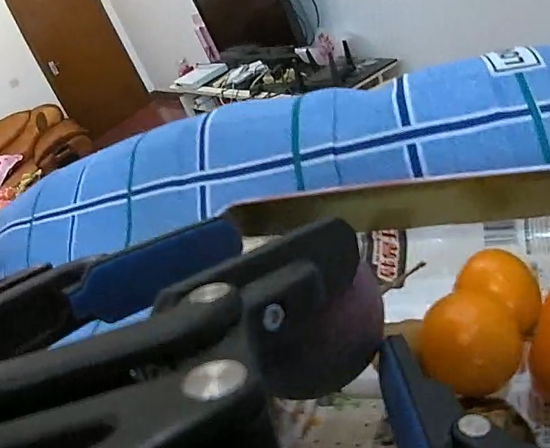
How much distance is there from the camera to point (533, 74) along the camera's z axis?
208mm

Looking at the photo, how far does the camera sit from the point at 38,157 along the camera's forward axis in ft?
10.150

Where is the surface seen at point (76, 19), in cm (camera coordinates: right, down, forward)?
(-211.3, -215.0, 372.9)

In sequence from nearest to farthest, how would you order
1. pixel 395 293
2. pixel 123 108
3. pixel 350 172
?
1. pixel 395 293
2. pixel 350 172
3. pixel 123 108

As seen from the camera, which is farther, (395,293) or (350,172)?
(350,172)

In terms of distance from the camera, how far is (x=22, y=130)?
11.104 feet

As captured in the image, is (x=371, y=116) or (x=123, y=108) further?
(x=123, y=108)

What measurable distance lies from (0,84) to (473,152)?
460.1 centimetres

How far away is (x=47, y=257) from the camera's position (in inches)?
14.80

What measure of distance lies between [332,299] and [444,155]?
0.158 meters

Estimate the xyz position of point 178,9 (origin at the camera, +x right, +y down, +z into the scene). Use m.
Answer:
(-0.692, -1.510, 2.661)

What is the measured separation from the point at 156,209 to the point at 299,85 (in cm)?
127.2

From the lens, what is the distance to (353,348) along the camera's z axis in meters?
0.110

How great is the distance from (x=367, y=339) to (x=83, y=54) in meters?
4.687

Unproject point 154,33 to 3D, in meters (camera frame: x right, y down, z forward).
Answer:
(-1.074, -1.667, 3.343)

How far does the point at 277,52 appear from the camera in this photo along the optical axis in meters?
1.759

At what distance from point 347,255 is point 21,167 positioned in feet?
12.549

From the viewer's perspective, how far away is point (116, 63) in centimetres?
412.6

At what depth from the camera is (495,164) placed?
0.209m

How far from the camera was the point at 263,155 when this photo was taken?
287 millimetres

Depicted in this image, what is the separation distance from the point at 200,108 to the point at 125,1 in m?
1.993

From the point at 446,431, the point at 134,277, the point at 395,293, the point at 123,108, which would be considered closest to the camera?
the point at 446,431

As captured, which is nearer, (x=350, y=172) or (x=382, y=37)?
(x=350, y=172)
